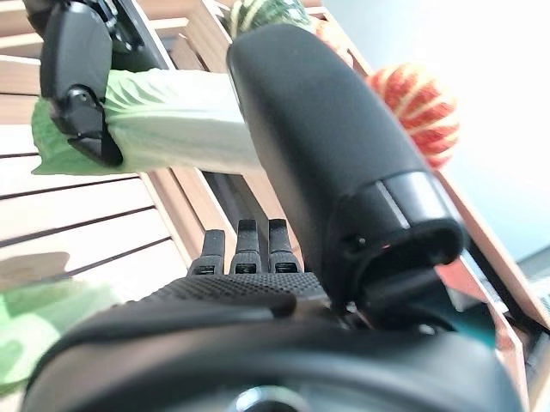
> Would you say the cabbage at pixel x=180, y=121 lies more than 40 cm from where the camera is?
Nope
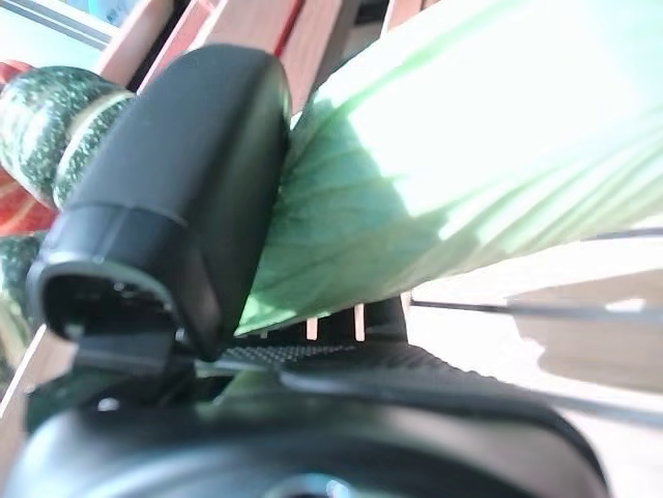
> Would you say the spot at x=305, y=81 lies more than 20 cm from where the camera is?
Yep
